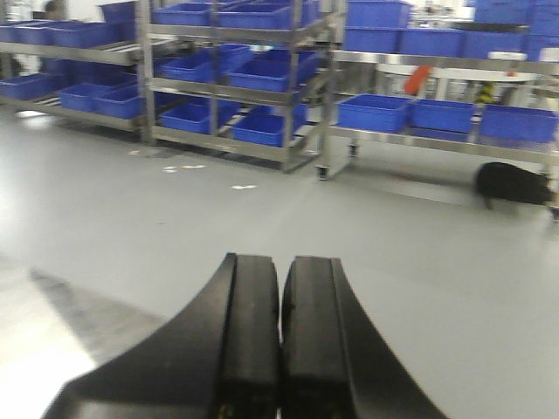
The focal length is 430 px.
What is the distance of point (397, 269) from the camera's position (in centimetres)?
186.1

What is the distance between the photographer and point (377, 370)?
0.249 feet

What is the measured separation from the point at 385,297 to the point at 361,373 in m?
1.69

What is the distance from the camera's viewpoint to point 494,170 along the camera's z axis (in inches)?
119.09

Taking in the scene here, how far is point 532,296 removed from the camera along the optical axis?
5.653ft

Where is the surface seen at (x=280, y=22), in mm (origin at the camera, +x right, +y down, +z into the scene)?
(34, -1067, 2711)

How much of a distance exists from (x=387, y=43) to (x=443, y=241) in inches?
49.07

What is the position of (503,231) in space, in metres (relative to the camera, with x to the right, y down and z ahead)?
(1.195, 0.217, 2.259)

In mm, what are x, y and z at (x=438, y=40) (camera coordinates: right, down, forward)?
(966, -889, 2546)

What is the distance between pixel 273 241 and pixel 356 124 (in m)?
1.17

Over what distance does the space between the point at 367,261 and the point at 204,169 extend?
59.02 inches

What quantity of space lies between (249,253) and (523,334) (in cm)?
110.2

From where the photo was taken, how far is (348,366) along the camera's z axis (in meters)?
0.08

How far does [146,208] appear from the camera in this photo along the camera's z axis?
2.38m

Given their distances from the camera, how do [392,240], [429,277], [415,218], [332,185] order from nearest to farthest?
[429,277]
[392,240]
[415,218]
[332,185]

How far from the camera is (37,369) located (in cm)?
127.8

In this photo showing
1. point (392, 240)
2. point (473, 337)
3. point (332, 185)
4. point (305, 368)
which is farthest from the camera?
point (332, 185)

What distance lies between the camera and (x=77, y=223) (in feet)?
7.17

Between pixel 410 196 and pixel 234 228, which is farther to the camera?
pixel 410 196

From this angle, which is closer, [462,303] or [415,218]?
[462,303]

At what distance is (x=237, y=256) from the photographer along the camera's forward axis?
11.5cm

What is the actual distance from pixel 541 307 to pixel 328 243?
883 mm

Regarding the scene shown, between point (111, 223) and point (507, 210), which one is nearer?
point (111, 223)
